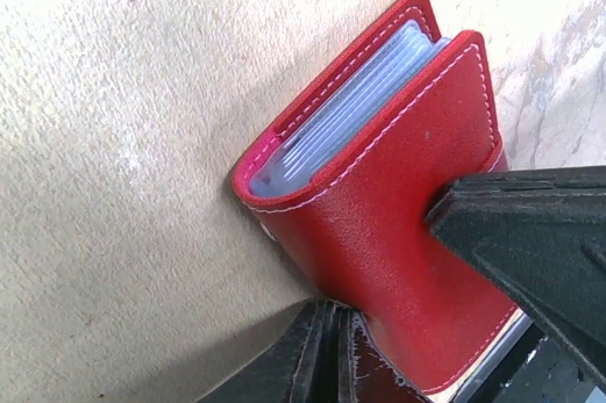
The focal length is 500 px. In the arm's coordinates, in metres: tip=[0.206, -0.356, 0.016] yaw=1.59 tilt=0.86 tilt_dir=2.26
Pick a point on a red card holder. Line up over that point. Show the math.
Red card holder: pixel (347, 228)
Where the gripper would land: (316, 303)
Error right in the picture ≈ -0.010 m, after correcting for the viewing angle (in raw pixels, the point is right of the landing spot)
Error up in the picture ≈ 0.034 m
Picture right, in the arm's axes = (cos(yaw), sin(yaw)) = (cos(1.59), sin(1.59)) = (-0.019, 1.000)
Picture up, in the arm's axes = (-sin(yaw), cos(yaw)) = (-1.000, -0.019)
Move = error right * picture right + error up * picture up = -0.010 * (-0.019, 1.000) + 0.034 * (-1.000, -0.019) = (-0.034, -0.011) m
New position = tip + move = (0.206, -0.356) + (-0.034, -0.011) = (0.172, -0.367) m
Distance to move = sqrt((-0.034)^2 + (-0.011)^2) = 0.036 m
Already lined up (within 0.02 m)? 0.036 >= 0.02, so no
